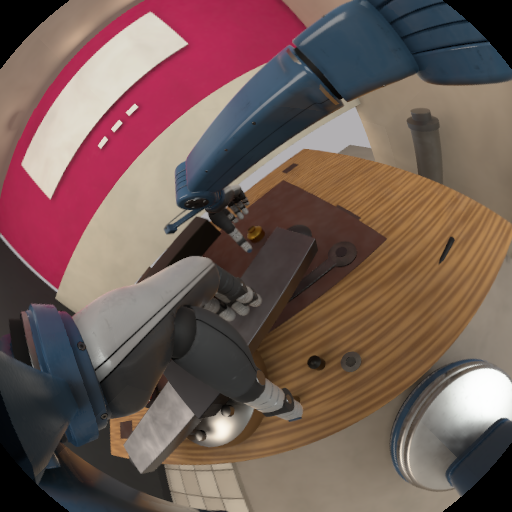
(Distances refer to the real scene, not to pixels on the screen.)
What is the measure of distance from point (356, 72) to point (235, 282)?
0.771ft

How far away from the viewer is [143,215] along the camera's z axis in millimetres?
1067

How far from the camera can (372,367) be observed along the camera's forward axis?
0.756 ft

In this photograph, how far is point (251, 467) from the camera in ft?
2.13

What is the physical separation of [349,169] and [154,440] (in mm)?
941

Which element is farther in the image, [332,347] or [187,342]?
[332,347]

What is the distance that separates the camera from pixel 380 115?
93.0 cm

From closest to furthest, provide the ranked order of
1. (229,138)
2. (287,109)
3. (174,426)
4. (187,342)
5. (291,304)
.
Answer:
(187,342) → (287,109) → (229,138) → (174,426) → (291,304)

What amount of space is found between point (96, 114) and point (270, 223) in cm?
130.9

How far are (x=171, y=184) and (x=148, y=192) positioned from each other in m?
0.16

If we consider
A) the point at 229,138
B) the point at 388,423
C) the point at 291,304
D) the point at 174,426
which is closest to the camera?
the point at 229,138

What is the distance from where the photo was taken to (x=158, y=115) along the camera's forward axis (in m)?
0.85

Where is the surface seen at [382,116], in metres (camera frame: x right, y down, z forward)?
(0.936, -1.032, 0.921)

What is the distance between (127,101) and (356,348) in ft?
5.09

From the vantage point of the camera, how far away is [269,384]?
0.406 ft

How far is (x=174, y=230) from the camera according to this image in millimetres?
395

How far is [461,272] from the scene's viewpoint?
20.1cm

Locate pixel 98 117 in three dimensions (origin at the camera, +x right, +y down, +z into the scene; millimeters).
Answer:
(-989, -869, 672)

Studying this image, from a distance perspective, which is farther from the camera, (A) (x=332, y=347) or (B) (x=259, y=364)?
(B) (x=259, y=364)

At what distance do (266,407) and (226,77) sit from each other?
144.7 centimetres

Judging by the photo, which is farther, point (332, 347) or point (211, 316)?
point (332, 347)

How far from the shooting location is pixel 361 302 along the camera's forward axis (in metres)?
0.31

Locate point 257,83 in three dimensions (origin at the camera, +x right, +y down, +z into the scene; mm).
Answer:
(2, -180, 142)
